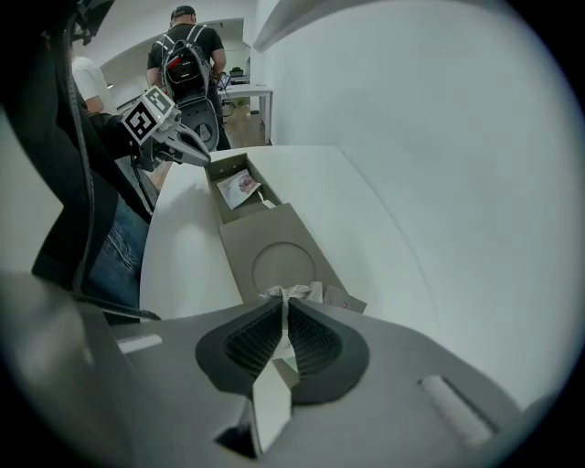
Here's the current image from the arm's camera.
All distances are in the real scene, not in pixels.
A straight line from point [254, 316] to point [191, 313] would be 7.9 inches long.
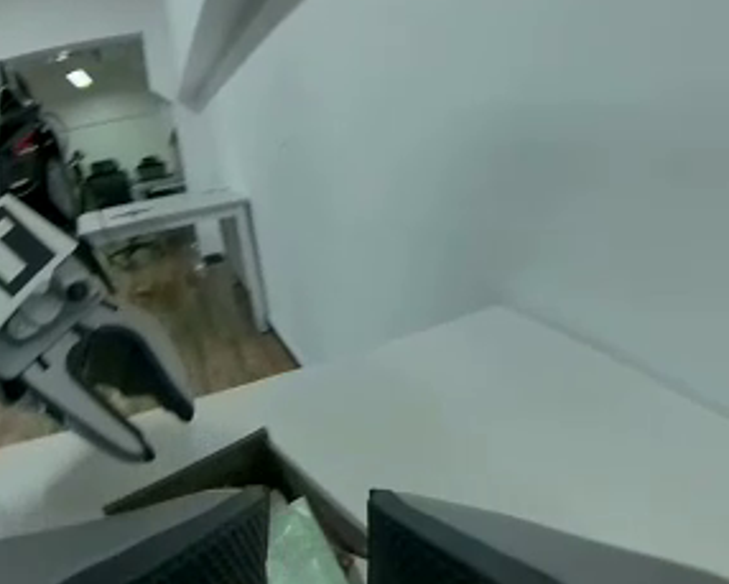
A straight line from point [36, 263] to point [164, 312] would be 97.6 inches long.
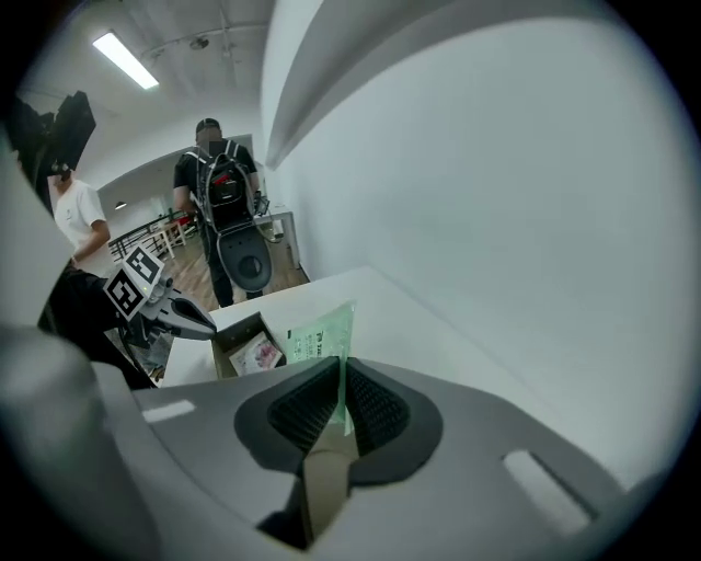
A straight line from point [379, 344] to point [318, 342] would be 8.0 inches long.
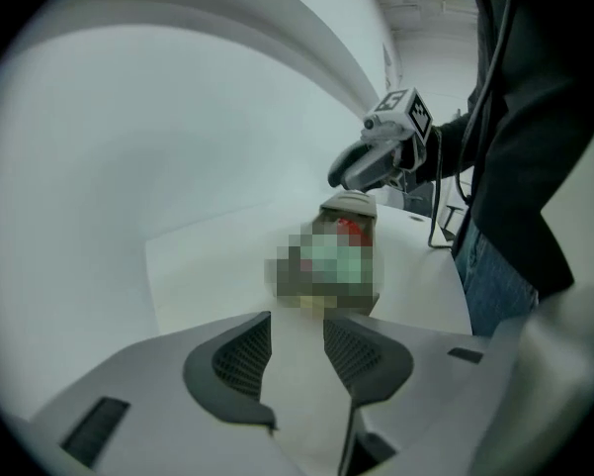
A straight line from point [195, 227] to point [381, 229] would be 20.3 inches long.
